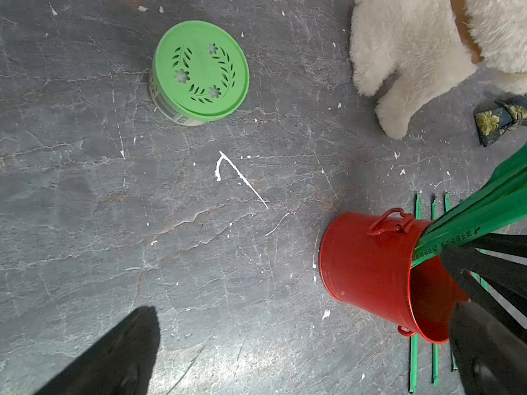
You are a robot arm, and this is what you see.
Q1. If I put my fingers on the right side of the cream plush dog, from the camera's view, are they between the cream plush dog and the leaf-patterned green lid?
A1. No.

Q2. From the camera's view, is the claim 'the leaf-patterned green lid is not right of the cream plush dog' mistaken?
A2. No.

